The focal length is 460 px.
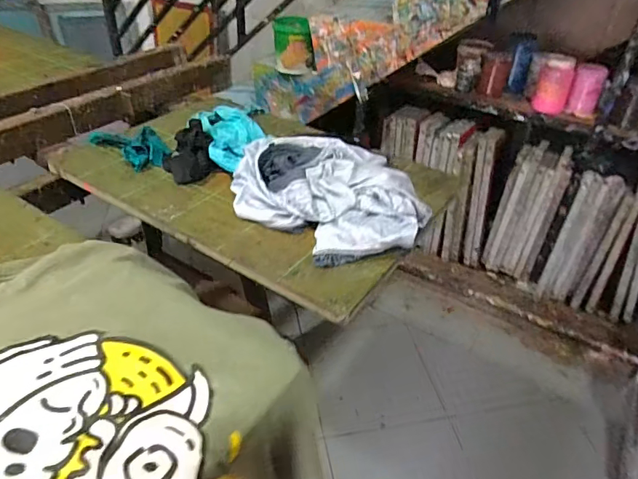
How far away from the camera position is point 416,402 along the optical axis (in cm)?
153.5

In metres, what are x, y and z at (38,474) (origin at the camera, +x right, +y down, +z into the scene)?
(-0.229, 0.193, 0.379)

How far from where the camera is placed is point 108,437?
1.352ft

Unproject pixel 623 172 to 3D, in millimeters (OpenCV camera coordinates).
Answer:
(997, -220, 1511)

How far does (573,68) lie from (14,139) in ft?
5.443

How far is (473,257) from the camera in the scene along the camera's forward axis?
1.987 m

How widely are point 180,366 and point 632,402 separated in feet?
5.920

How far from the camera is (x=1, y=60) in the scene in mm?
1341

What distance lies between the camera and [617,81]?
1508mm

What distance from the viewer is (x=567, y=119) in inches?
63.98

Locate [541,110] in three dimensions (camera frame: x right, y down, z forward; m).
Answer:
(0.803, -0.466, 1.668)

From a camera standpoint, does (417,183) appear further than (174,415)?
Yes

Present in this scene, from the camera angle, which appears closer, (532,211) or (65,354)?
(65,354)

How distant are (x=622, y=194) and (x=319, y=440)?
1.273 m

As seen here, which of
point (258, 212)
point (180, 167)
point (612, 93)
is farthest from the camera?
point (612, 93)

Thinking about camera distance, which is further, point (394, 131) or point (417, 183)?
point (394, 131)

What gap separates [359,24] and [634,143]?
101.0 cm

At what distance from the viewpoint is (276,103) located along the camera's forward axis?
1959 mm

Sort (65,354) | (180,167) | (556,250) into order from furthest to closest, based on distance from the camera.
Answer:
(556,250) → (180,167) → (65,354)

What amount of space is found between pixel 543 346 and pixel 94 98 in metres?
1.762

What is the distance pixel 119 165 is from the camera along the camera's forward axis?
808mm

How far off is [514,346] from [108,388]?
174.4cm

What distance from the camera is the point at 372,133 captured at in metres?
2.076
